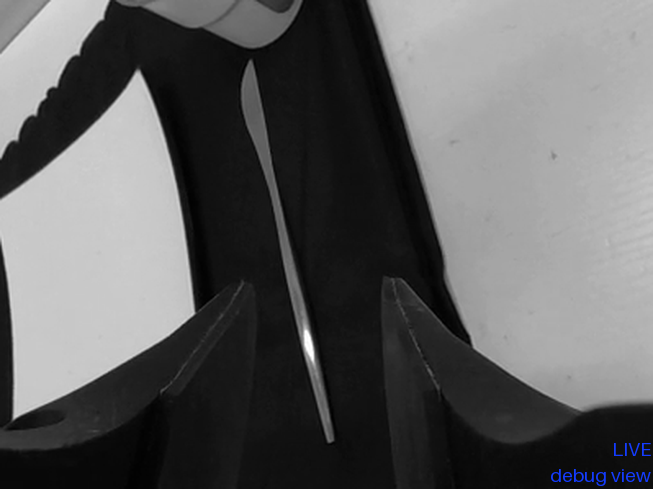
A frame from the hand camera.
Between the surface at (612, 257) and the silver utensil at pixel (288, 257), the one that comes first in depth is the surface at (612, 257).
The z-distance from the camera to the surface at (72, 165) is 0.462 m.
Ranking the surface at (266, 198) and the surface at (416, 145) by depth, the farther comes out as the surface at (266, 198).
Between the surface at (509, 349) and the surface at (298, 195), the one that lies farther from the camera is the surface at (298, 195).
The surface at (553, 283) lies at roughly 0.253 m from the camera.
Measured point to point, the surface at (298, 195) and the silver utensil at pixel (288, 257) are 0.032 m apart.
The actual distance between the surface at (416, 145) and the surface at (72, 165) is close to 0.276 m.
